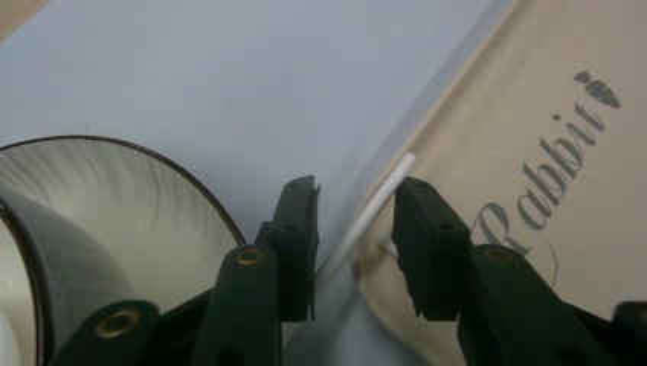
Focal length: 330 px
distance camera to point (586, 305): 4 inches
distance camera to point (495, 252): 3 inches
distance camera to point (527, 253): 5 inches
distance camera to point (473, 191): 5 inches
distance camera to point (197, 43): 7 inches
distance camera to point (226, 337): 2 inches
